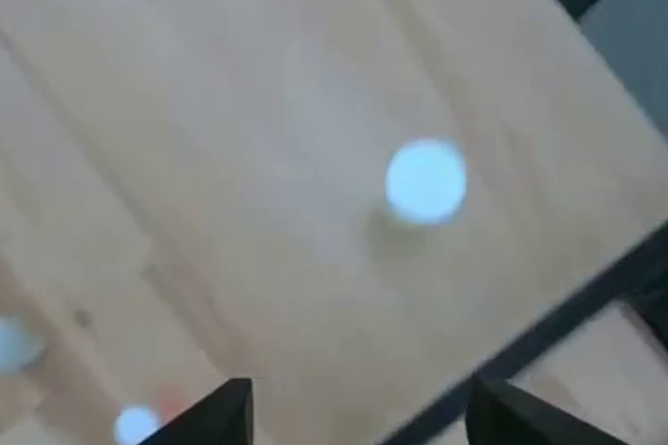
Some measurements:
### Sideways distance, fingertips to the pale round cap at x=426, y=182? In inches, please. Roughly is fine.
That's 1 inch to the right.

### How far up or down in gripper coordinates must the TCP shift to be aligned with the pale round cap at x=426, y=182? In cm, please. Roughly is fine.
The gripper should go 3 centimeters up.

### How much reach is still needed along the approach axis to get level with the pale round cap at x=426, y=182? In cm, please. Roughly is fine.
Roughly 9 centimeters ahead of the tips.

